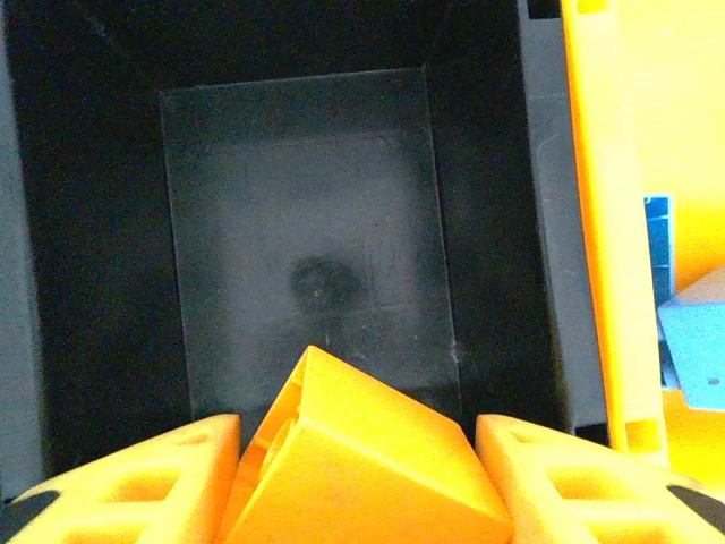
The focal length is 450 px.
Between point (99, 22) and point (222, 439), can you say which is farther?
point (99, 22)

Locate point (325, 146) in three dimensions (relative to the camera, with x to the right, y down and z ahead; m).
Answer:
(-0.011, -0.046, 0.162)

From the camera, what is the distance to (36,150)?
92 millimetres

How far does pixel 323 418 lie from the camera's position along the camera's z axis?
2.62 inches

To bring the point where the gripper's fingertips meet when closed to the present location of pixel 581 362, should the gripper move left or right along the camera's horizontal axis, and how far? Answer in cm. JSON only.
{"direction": "right", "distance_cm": 4.5}

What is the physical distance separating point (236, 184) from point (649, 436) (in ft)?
0.463

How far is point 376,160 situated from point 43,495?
0.134 m

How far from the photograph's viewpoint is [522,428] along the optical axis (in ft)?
0.267

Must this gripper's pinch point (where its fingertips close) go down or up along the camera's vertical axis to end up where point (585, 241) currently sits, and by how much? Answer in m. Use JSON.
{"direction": "up", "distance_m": 0.042}

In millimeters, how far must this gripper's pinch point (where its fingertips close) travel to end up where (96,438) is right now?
60

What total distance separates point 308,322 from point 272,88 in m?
0.086

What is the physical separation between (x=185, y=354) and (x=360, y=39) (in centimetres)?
12.3

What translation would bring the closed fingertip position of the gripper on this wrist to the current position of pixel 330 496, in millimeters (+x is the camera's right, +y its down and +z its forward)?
(-5, -2, -27)

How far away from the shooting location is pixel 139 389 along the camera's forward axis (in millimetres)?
122

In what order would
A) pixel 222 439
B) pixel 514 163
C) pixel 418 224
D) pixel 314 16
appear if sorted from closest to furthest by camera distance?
pixel 222 439 → pixel 514 163 → pixel 314 16 → pixel 418 224

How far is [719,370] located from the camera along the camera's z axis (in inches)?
4.81

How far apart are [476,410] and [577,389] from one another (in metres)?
0.062

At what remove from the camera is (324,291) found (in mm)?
162

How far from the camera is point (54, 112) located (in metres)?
0.100

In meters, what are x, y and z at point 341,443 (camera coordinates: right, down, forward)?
(-0.002, 0.024, 0.064)

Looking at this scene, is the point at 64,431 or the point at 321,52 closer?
the point at 64,431

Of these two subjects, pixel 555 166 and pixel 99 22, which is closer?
pixel 555 166

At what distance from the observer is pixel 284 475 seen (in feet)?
0.212

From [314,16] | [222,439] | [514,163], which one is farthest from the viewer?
[314,16]

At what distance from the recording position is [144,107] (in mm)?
147

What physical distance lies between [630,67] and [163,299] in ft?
0.602

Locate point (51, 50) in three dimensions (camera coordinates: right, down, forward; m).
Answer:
(-0.070, -0.051, 0.101)
